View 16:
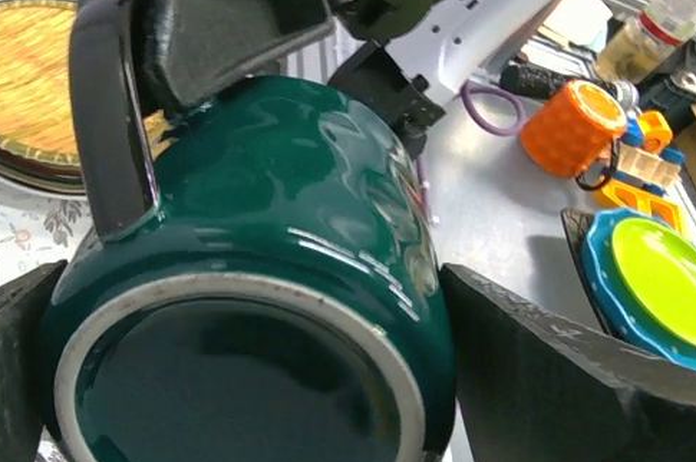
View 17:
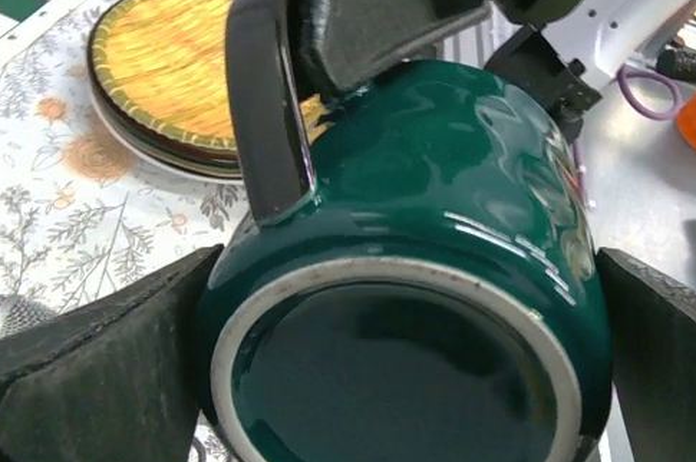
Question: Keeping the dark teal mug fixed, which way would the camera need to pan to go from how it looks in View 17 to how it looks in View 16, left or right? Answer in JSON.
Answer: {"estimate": "right"}

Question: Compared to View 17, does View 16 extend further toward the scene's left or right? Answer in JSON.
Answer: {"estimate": "right"}

